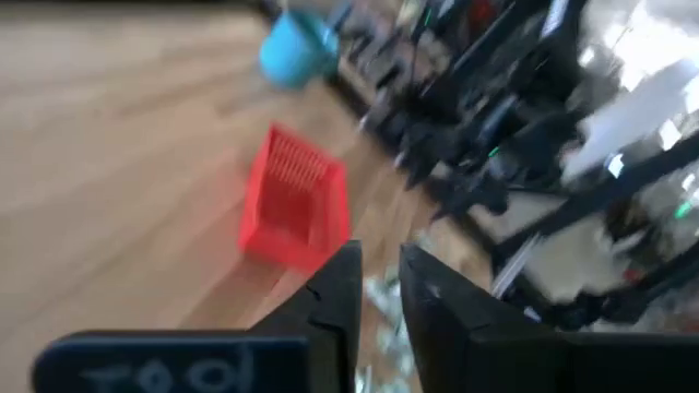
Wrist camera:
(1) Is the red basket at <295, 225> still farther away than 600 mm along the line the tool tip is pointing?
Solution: No
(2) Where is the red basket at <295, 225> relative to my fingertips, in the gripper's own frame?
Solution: Left by 7.8 cm, down by 11.6 cm, forward by 28.7 cm
